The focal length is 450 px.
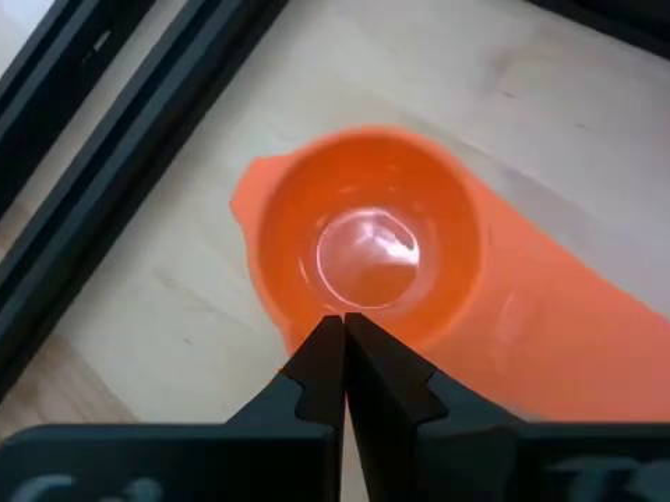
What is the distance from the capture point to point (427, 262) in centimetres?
13.4

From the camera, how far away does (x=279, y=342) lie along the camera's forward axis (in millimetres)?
147

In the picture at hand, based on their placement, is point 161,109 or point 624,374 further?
point 161,109

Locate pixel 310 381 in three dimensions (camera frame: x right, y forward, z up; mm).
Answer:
(-4, 70, -20)

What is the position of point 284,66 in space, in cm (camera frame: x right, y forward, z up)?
(-1.9, 16.5, 6.8)

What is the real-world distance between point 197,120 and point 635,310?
6.01 inches

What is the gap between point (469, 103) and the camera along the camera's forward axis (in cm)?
14.9

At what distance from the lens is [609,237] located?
133mm

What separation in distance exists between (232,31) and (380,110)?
0.060 metres

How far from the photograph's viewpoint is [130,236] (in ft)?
0.544

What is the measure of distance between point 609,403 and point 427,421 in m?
0.091

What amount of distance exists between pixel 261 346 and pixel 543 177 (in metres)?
0.102

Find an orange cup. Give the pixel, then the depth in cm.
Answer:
[365, 265], 13.8 cm

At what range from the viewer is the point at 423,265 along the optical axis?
0.135m

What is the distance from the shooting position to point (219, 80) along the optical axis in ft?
0.538

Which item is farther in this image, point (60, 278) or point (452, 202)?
point (60, 278)

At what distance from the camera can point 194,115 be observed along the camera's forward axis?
0.163 meters

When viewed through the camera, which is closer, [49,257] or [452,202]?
[452,202]
